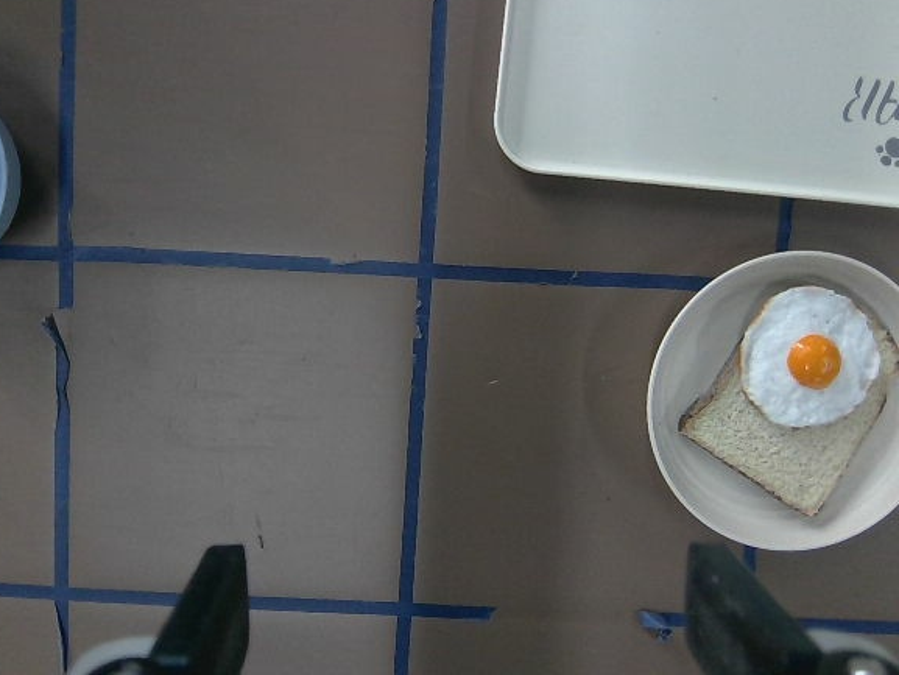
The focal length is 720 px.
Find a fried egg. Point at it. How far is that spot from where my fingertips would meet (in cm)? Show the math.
Where the fingertips would meet: pixel (460, 563), depth ≈ 16.0 cm
Fried egg: pixel (810, 356), depth ≈ 46.2 cm
Ahead = object depth − fingertip depth = 46.2 − 16.0 = 30.2 cm
Right of the fingertips ≈ 24.7 cm
Down from the fingertips ≈ -2.4 cm
Total distance = √(ahead² + right² + down²) = √(30.2² + 24.7² + (-2.4)²) = 39.1 cm
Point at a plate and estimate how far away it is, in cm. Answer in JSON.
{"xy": [703, 335], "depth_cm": 48.7}
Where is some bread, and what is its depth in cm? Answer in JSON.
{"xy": [796, 463], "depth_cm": 48.1}
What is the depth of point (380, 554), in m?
0.50
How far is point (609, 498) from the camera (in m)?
0.50
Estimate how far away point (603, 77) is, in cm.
47.4
